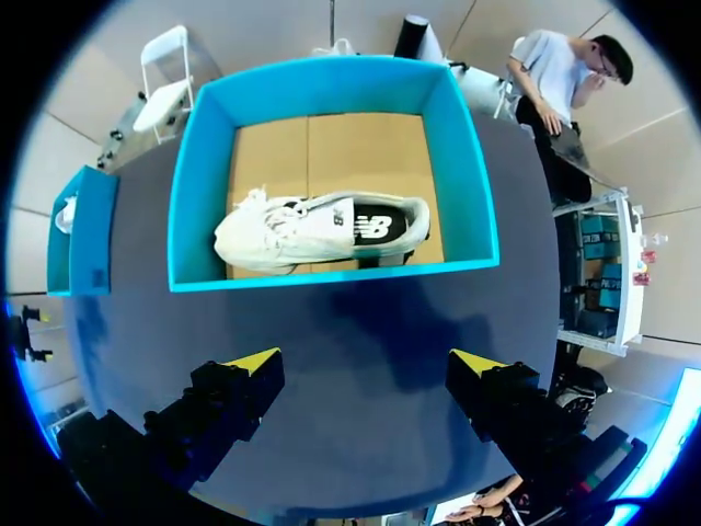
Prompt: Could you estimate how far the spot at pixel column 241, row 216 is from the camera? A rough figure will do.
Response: That's 10in.

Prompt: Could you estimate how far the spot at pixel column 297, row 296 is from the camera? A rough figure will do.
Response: That's 13in.

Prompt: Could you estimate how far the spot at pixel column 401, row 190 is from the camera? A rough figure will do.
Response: That's 14in.

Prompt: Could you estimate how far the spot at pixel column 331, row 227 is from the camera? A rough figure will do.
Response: That's 9in.

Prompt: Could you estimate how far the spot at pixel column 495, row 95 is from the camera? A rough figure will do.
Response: That's 50in.

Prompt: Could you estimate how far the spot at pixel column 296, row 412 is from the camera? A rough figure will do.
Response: That's 13in.

